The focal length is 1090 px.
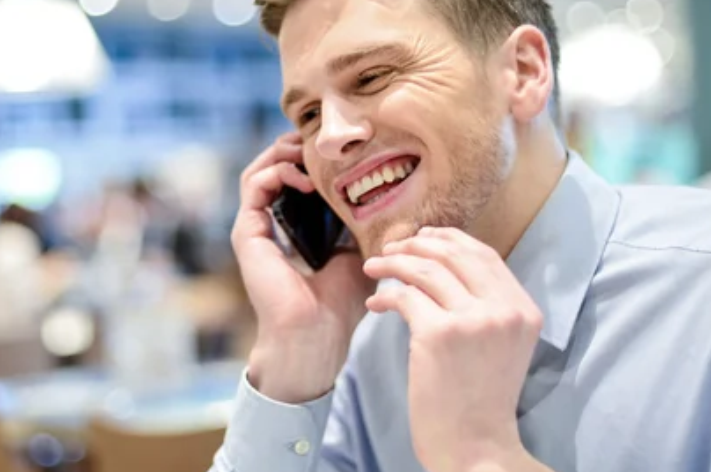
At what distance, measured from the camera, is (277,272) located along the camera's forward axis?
1.34 metres

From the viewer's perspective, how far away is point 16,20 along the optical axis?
4545 millimetres

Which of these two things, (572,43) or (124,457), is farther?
(572,43)

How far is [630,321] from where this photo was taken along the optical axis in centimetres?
112

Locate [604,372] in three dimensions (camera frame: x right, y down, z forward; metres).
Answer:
(0.25, 0.14, 1.13)

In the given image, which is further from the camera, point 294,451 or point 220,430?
point 220,430

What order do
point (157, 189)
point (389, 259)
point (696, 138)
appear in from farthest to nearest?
point (157, 189)
point (696, 138)
point (389, 259)

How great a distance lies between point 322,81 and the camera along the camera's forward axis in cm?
118

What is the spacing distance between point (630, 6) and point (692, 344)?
14.2 metres

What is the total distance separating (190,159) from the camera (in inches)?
544

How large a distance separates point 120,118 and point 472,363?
13.3 meters

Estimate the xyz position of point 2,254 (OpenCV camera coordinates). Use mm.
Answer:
(-2131, 112, 6554)

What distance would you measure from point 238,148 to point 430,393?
1411 centimetres

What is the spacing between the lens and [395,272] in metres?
1.04

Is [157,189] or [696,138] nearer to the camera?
[696,138]

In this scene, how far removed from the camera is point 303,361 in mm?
1272

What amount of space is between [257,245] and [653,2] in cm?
1358

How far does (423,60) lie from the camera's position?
1152 millimetres

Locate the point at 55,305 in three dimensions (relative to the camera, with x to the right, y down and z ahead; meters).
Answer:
(-1.69, 0.39, 6.13)

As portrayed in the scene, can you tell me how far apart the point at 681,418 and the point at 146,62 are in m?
13.5

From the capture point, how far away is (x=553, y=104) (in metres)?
1.33

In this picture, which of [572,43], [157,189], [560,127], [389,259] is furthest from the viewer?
[157,189]

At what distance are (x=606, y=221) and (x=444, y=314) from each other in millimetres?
311
